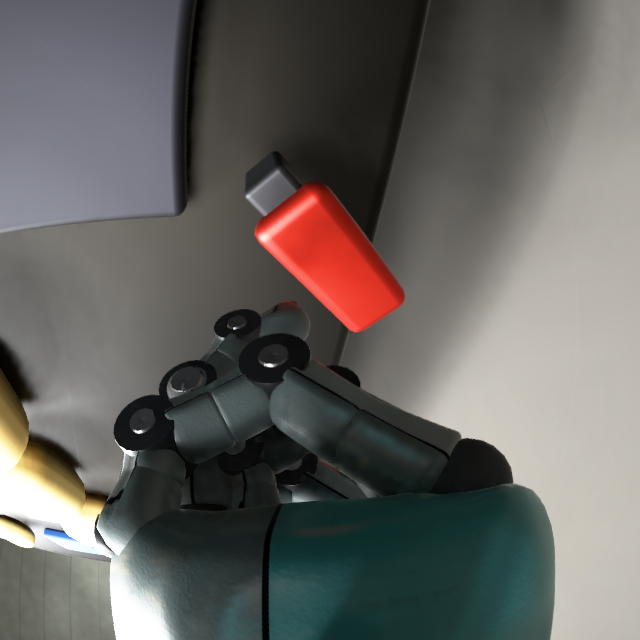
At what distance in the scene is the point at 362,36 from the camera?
119 mm

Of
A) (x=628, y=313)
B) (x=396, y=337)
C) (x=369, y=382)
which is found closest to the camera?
(x=628, y=313)

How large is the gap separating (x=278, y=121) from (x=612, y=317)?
1.118 ft

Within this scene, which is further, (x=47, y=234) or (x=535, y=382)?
(x=535, y=382)

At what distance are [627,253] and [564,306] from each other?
101 millimetres

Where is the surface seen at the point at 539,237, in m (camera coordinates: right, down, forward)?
(0.268, -0.101, 0.327)

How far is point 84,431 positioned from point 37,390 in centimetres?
8.0

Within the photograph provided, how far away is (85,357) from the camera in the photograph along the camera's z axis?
220mm

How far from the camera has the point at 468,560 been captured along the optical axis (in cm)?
2.6

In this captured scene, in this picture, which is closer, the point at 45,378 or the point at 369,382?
the point at 45,378

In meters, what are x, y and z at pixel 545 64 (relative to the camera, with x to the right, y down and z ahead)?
(0.283, -0.321, 0.248)

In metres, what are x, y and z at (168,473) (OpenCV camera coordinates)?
(-0.026, 0.026, 0.047)

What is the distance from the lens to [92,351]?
0.714 feet

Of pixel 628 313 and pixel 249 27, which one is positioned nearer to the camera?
pixel 249 27

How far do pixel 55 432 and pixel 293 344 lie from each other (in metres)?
0.40

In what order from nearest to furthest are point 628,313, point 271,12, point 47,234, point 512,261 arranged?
point 271,12, point 47,234, point 628,313, point 512,261

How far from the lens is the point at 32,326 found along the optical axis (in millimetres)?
188

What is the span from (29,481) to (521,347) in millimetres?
626

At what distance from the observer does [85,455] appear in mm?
324

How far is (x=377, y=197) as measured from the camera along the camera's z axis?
0.19m

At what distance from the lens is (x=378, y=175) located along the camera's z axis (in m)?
0.17

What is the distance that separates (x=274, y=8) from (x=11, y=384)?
0.38 m

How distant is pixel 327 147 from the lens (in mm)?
159
